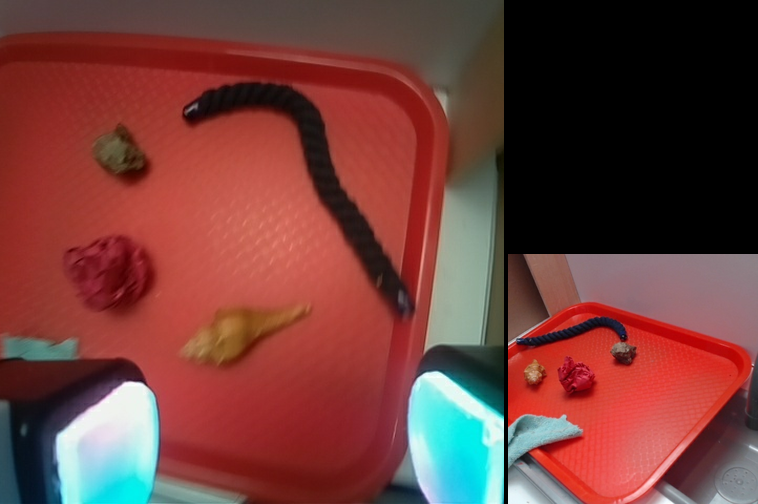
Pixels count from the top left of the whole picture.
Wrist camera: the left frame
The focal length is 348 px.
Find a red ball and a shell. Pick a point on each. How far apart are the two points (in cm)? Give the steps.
Red ball: at (107, 271), depth ≈ 20.7 cm
Shell: at (238, 333), depth ≈ 21.1 cm
Offset across the image ≈ 8.8 cm
Depth offset = 21.1 - 20.7 = 0.4 cm
Straight-line distance = sqrt(offset across the image^2 + depth offset^2) = sqrt(8.8^2 + 0.4^2) = 8.8 cm
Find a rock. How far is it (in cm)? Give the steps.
Position in the image: (117, 151)
Edges: (104, 133), (131, 173)
Apparent span = sqrt((131 - 104)^2 + (173 - 133)^2) = 48 px
True span ≈ 3.1 cm
Depth = focal length * true span / apparent span = 348 * 3.1 / 48 = 22.5 cm
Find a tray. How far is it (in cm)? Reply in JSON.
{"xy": [264, 421], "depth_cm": 22.7}
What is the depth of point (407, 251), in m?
0.231
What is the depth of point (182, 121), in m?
0.255
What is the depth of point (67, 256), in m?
0.214
